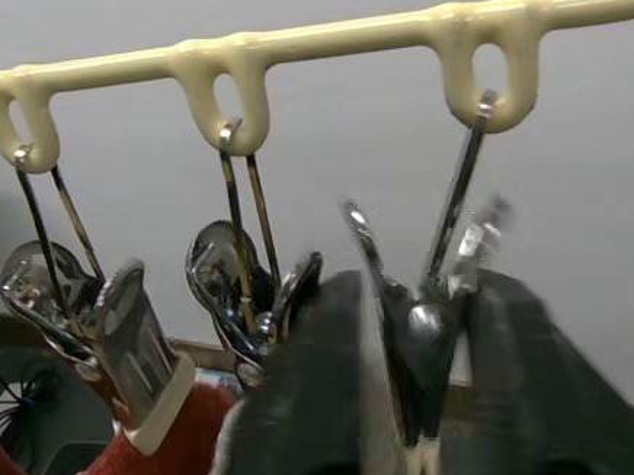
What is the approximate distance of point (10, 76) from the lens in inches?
4.64

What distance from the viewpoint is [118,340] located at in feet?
0.441

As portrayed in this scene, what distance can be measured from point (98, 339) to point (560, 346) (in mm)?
102

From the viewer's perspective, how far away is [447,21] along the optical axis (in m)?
0.090

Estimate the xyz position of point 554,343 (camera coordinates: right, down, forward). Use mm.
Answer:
(32, 14, 75)

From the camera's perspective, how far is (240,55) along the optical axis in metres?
0.104

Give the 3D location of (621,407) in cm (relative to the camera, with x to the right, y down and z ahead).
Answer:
(3.7, 2.1, 6.7)

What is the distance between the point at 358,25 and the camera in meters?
0.096

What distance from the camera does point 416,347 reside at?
89mm

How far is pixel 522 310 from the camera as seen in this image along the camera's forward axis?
8.1 cm

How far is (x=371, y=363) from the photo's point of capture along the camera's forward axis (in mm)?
82

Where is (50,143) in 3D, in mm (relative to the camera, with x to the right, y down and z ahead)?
(-59, -21, 129)

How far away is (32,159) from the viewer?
0.430 ft
